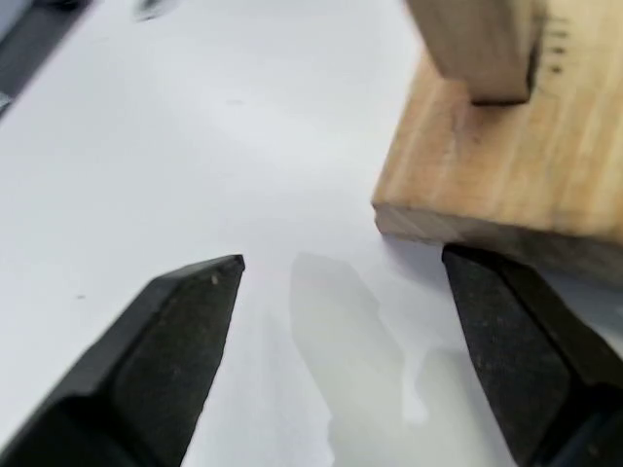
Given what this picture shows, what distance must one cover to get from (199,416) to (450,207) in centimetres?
8.2

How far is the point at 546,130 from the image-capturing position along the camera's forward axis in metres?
0.07

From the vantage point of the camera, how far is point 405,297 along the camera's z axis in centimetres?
10.3

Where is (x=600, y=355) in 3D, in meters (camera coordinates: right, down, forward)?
(0.049, 0.019, 0.052)

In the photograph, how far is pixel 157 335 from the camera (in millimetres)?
57

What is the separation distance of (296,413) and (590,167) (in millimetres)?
108

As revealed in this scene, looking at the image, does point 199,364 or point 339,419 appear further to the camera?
point 339,419

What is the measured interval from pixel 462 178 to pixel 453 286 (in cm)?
3.0

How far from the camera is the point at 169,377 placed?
2.41 inches

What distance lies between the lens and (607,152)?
0.06 metres

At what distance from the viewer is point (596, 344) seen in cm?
5.3

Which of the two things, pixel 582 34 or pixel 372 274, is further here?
pixel 372 274

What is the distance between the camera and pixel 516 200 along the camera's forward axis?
6.9 centimetres

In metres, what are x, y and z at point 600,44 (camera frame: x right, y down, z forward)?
(0.068, -0.049, 0.069)

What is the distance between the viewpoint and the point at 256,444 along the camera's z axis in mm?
103

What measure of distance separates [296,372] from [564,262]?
0.09 meters

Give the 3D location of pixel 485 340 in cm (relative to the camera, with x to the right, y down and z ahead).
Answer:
(4.0, 2.2, 7.1)

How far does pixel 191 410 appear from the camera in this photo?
0.07 m

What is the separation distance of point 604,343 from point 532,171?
3.9cm

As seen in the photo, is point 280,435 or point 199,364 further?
point 280,435
